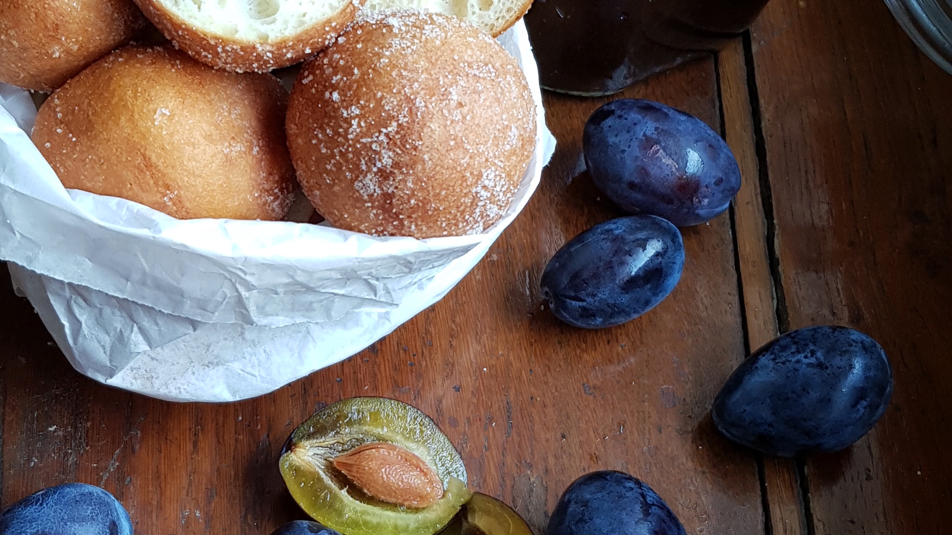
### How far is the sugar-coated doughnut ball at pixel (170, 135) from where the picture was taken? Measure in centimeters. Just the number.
35.0

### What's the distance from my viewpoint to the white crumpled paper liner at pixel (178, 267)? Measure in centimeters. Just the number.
34.7

